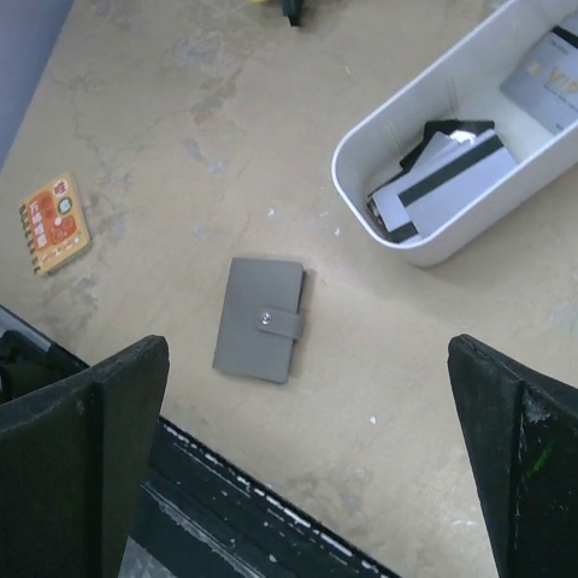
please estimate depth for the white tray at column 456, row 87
37.3 centimetres.

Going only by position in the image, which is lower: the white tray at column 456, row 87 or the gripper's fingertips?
The gripper's fingertips.

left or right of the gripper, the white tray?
Right.

